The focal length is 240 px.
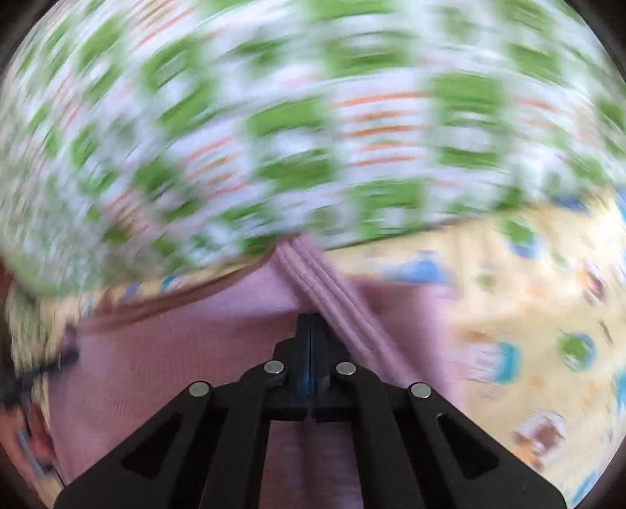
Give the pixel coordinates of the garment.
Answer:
(176,353)

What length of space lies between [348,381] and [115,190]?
164 mm

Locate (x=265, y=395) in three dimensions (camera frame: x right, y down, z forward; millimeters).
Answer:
(-14, 42, 65)

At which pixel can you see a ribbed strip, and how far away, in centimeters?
[333,296], 10.9 centimeters

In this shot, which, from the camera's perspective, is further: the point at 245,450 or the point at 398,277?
the point at 398,277

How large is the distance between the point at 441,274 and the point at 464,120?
0.256ft

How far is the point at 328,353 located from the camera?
0.09 metres

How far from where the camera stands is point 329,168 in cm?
10.5

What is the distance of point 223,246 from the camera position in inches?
6.01

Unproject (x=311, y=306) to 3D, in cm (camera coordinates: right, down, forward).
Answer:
(0.0, 2.3, 11.4)

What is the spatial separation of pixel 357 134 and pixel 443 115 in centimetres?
4.0

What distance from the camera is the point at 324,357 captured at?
84 mm

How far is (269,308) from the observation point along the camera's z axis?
12.4 cm

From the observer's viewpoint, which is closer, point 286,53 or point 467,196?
point 286,53

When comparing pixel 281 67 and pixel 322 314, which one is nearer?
pixel 281 67

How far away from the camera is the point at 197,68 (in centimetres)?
6.7

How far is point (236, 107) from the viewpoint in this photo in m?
0.08

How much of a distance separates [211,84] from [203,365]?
13.8 cm

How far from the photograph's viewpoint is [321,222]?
13.2 cm
